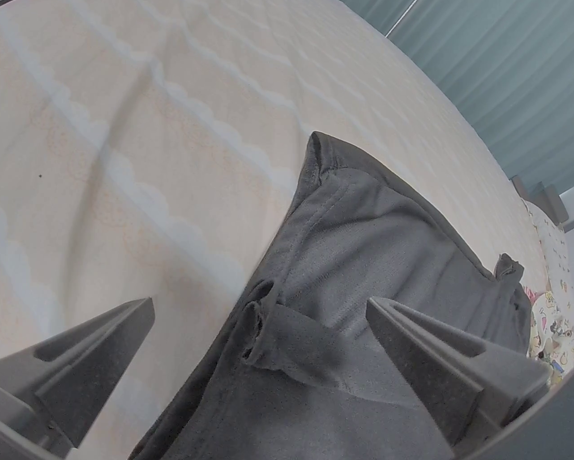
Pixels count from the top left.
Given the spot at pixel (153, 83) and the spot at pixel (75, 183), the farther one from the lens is the spot at pixel (153, 83).
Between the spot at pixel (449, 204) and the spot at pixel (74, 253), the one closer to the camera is the spot at pixel (74, 253).
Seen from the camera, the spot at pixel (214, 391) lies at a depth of 98mm.
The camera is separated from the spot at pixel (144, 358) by 89mm.
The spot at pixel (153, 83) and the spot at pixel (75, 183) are 101mm apart.
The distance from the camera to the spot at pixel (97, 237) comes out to 93mm.
